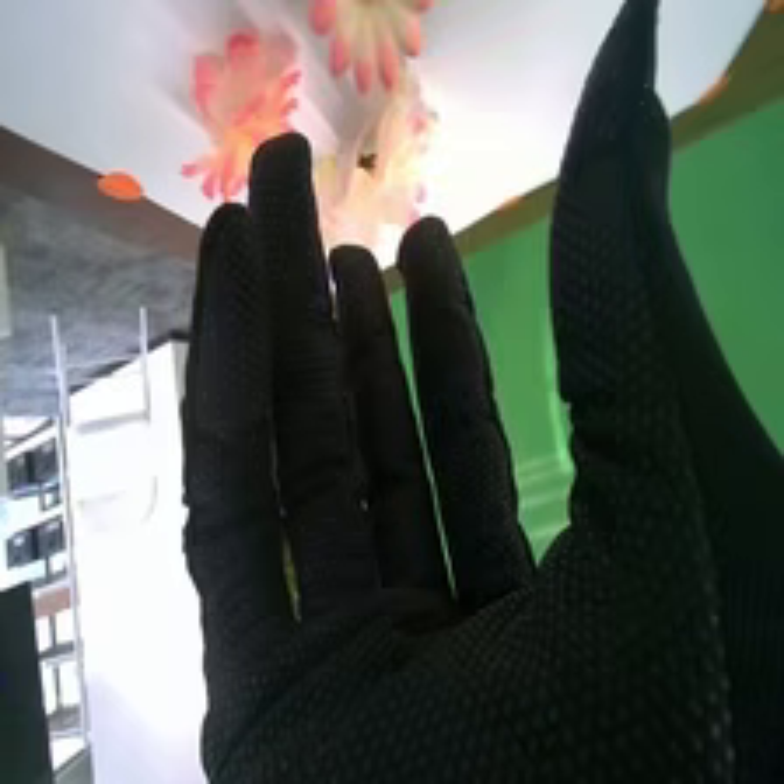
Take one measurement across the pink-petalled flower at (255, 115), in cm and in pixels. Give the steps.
Actual span: about 3.0 cm
Endpoints: (200, 110), (287, 119)
Span in pixels = sqrt((287 - 200)^2 + (119 - 110)^2) = 87 px
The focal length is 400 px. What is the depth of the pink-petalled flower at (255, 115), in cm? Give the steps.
Depth = focal length * actual span / span in pixels = 400 * 3.0 / 87 = 13.8 cm
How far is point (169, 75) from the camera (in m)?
0.14
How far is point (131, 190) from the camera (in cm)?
17.8
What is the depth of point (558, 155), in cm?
27.3
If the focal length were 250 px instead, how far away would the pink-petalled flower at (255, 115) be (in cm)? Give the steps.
Depth = focal length * actual span / span in pixels = 250 * 3.0 / 87 = 8.6 cm
